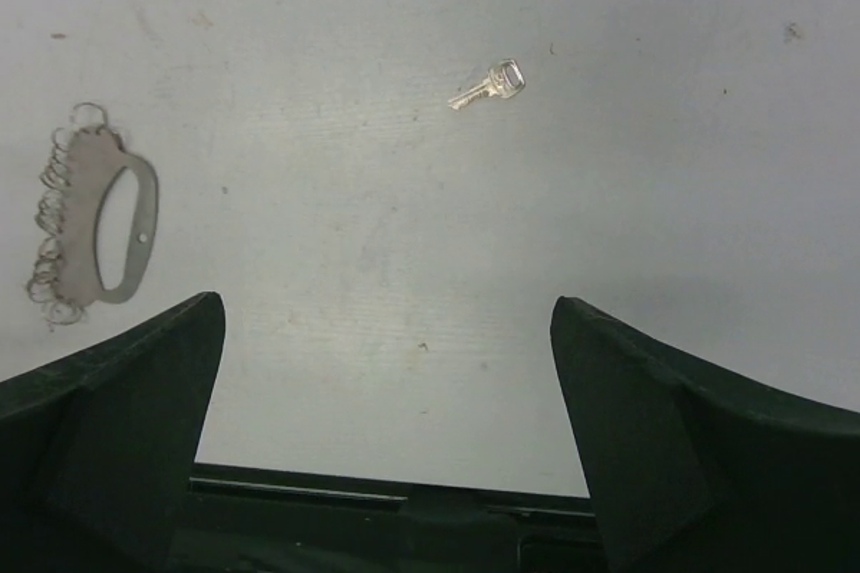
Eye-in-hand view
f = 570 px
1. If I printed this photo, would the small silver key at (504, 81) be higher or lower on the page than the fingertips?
higher
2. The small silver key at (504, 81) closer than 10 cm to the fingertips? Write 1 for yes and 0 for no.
0
